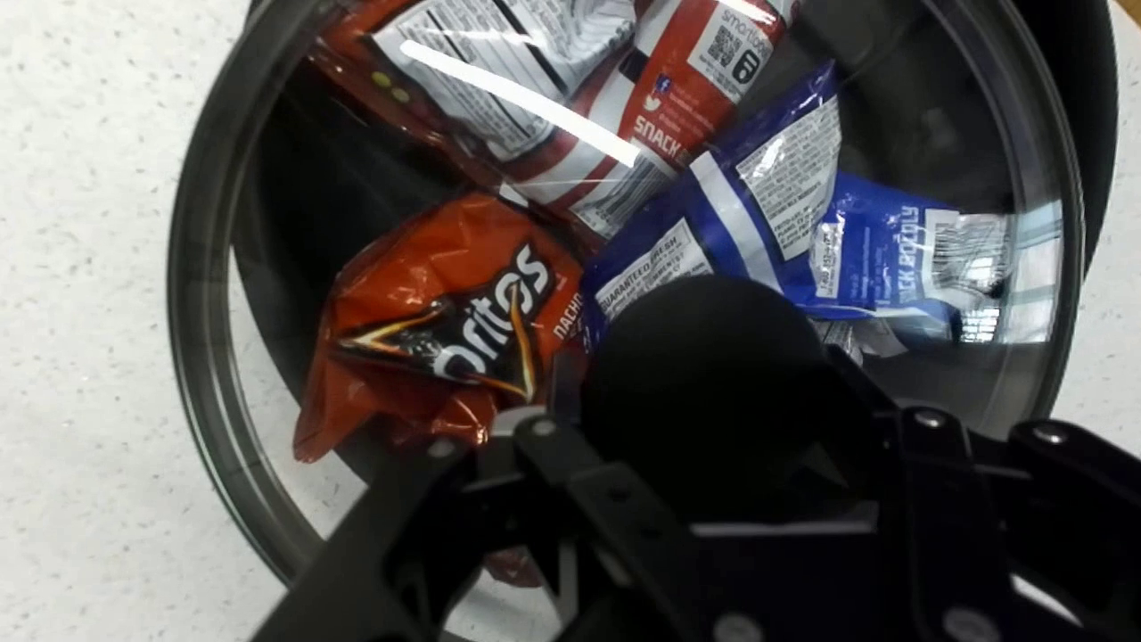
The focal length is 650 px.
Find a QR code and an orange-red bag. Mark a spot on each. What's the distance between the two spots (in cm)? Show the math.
QR code: pixel (726, 43), depth ≈ 21.7 cm
Orange-red bag: pixel (449, 319), depth ≈ 20.7 cm
Difference in the image plane ≈ 12.9 cm
Depth difference = 21.7 − 20.7 = 1.0 cm
Distance = √(difference in the image plane² + depth difference²) = √(12.9² + 1.0²) = 12.9 cm
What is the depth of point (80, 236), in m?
0.247
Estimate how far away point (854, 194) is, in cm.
24.3
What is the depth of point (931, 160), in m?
0.244
